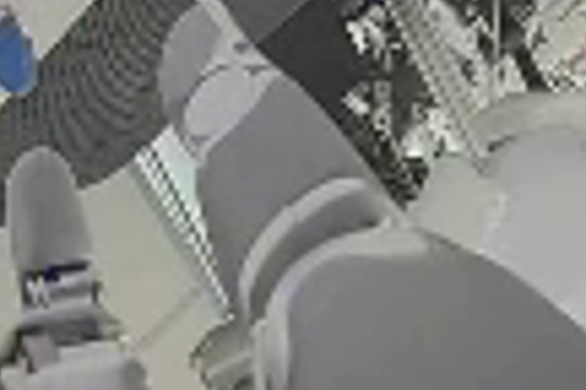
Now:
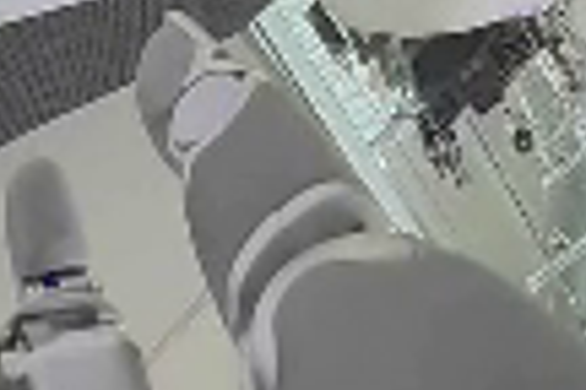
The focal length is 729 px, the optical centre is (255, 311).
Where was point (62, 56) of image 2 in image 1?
out of view
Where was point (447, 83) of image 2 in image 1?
hidden
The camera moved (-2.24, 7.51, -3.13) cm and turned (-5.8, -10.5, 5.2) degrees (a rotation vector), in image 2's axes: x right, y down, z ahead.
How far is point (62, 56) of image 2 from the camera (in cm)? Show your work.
In image 1: out of view, so can't triangulate
Estimated depth ≈ 47.7 cm
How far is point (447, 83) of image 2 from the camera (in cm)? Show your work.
In image 1: hidden, so can't triangulate
Estimated depth ≈ 168.5 cm
